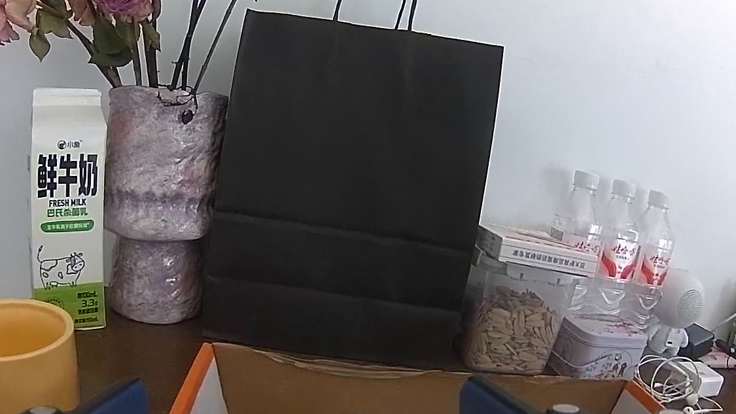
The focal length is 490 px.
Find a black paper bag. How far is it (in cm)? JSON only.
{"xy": [354, 177], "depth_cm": 44.8}
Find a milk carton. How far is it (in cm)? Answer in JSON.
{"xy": [69, 210], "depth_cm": 41.0}
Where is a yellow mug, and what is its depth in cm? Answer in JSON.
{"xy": [7, 360], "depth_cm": 23.6}
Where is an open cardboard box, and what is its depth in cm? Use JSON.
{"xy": [360, 380], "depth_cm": 31.5}
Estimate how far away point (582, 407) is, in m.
0.323
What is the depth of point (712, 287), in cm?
56.1
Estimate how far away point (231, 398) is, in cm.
31.8
